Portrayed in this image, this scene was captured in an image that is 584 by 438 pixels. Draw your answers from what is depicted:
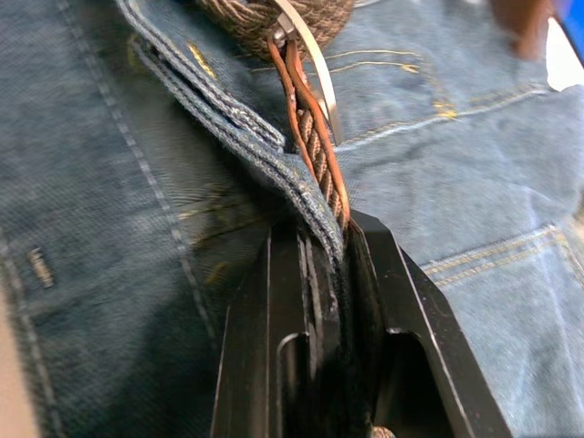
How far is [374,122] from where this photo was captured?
129mm

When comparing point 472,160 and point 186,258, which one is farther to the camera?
point 472,160

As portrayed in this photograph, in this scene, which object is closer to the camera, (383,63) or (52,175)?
(52,175)

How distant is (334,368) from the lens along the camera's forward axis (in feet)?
0.213

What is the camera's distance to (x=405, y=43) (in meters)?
0.160

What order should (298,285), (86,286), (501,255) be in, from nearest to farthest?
(298,285)
(86,286)
(501,255)

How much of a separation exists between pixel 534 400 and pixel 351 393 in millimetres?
73

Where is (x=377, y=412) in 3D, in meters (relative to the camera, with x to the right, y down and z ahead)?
(0.015, 0.035, 0.063)

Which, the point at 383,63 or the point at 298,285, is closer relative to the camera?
the point at 298,285

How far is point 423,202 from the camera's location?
0.119 metres

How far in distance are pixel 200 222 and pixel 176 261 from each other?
0.013 metres

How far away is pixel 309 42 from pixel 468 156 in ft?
0.274

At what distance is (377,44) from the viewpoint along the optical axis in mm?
152

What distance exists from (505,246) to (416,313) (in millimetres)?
82

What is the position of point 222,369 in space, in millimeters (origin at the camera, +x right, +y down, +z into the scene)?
(-11, 23, 54)

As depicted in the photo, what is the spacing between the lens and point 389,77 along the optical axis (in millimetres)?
145

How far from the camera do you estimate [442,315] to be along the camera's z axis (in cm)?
6.2

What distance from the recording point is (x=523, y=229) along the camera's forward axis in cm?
13.0

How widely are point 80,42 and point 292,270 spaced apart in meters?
0.103

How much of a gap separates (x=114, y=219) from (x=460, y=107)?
142mm

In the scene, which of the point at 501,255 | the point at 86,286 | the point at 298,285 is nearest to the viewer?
the point at 298,285

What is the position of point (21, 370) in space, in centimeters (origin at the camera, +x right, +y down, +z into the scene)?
(-6.0, 3.4, 7.8)

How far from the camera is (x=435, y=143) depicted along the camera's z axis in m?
0.137
